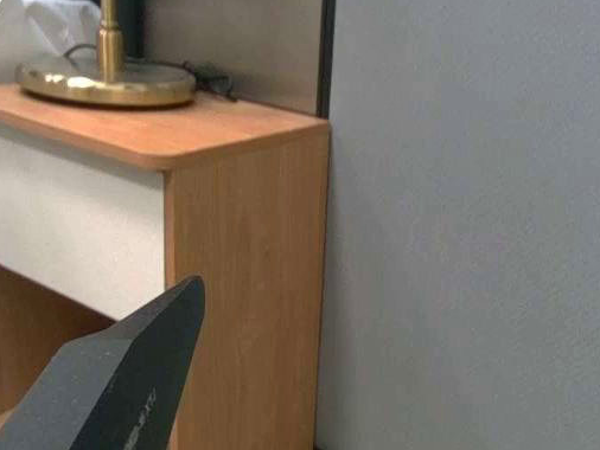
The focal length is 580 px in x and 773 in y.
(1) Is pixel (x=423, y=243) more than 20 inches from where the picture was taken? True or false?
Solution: true
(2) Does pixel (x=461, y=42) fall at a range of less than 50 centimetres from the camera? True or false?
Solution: false
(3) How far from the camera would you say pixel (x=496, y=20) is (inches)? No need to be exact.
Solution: Estimated at 27 inches.
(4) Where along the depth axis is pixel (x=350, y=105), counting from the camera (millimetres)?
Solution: Approximately 831 millimetres.
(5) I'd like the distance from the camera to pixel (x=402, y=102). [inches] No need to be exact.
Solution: Roughly 31 inches.
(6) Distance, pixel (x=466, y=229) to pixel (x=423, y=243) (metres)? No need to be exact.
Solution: It comes to 0.07 metres.
